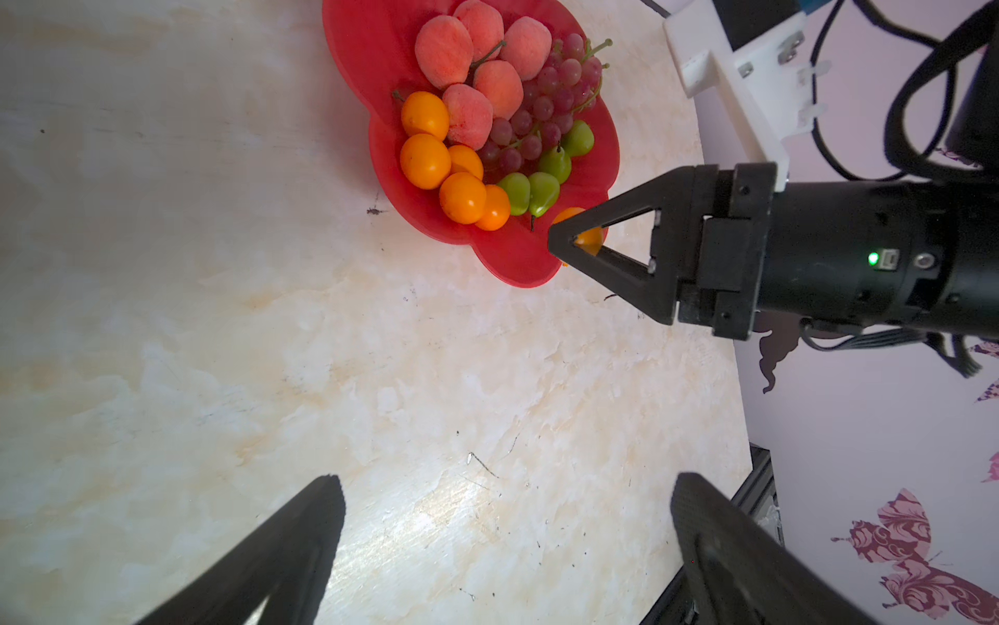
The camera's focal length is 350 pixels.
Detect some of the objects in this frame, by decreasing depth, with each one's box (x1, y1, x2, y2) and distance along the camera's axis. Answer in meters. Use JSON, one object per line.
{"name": "green fruit", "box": [561, 120, 595, 157], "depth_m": 0.318}
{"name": "green fruit", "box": [537, 147, 572, 184], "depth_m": 0.303}
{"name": "green fruit", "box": [529, 171, 560, 217], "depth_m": 0.297}
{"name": "purple grape bunch", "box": [479, 33, 612, 175], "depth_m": 0.292}
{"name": "green fruit", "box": [497, 172, 532, 216], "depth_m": 0.280}
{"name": "pink peach", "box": [500, 16, 552, 81], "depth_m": 0.274}
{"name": "pink peach", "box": [473, 60, 523, 119], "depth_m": 0.266}
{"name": "pink peach", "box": [442, 84, 493, 150], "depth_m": 0.246}
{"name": "pink peach", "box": [415, 16, 473, 89], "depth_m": 0.239}
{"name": "red plate", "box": [323, 0, 620, 288], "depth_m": 0.216}

